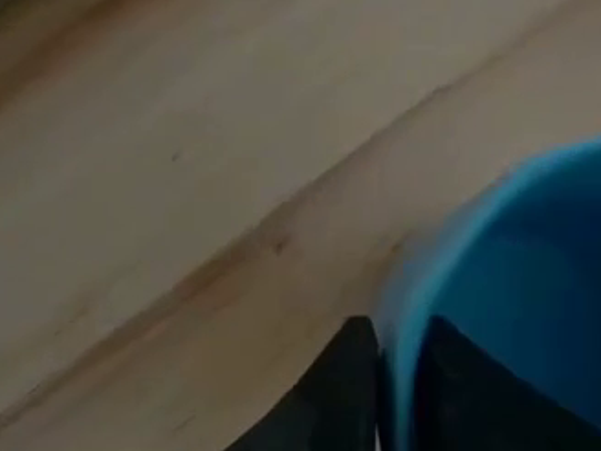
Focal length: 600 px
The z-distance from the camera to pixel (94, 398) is 0.162 m.
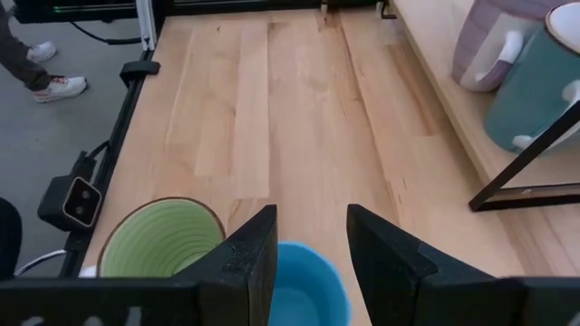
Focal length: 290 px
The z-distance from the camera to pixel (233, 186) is 0.350 m.
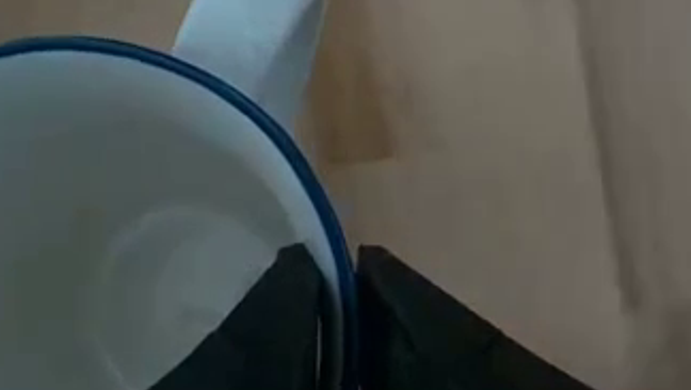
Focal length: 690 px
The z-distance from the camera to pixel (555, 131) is 0.224 m.
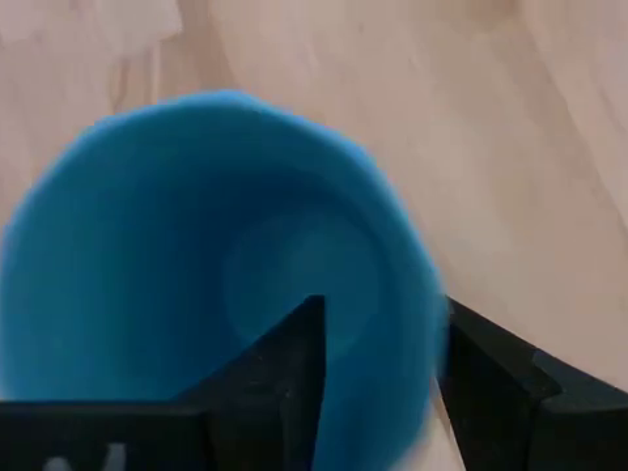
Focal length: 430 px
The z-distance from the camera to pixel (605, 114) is 0.160 m.
